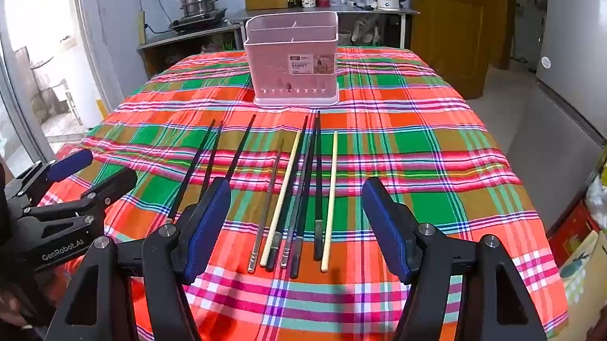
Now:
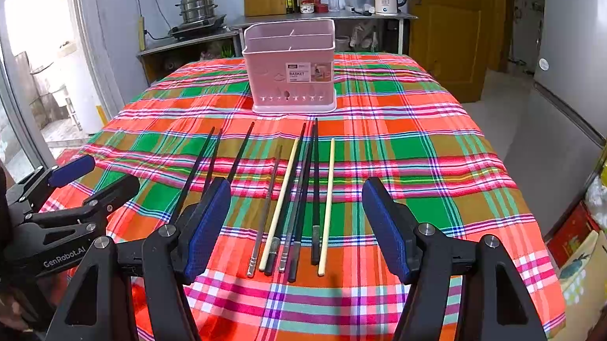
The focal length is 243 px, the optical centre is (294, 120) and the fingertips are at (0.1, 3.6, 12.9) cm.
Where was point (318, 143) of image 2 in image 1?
[321, 137]
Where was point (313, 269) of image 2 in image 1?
[316, 265]
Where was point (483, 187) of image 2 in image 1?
[487, 183]
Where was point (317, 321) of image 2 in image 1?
[320, 318]
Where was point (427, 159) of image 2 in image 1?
[431, 154]
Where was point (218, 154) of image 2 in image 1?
[218, 146]
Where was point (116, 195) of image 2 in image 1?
[115, 188]
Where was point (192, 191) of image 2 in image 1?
[191, 184]
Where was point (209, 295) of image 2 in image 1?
[208, 291]
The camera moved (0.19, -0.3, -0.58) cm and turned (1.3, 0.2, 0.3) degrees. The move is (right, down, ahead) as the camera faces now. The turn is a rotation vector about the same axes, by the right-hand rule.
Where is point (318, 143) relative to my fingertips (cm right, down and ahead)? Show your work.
Same point in image 1: (321, 137)
Lens distortion: small
Without the rotation = (321, 137) rotated by (-1.3, -0.2, -0.3) degrees = (320, 142)
Shift in x = 320 − 318 = 2 px, too small to triangulate
Estimated depth ≈ 32.9 cm
Right of the camera ≈ 3.4 cm
Down from the camera ≈ 3.2 cm
From the fingertips = (right, down, depth) − fingertips = (3.4, 3.2, 32.9) − (0.1, 3.6, 12.9) = (3.3, -0.4, 20.0) cm
Would the fingertips close on that exact spot? no
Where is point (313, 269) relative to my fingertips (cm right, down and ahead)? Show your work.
Same point in image 1: (316, 265)
Lens distortion: too large to triangulate
Estimated depth ≈ 17.7 cm
Right of the camera ≈ 1.6 cm
Down from the camera ≈ 12.7 cm
From the fingertips = (right, down, depth) − fingertips = (1.6, 12.7, 17.7) − (0.1, 3.6, 12.9) = (1.5, 9.1, 4.8) cm
Would the fingertips close on that exact spot? no
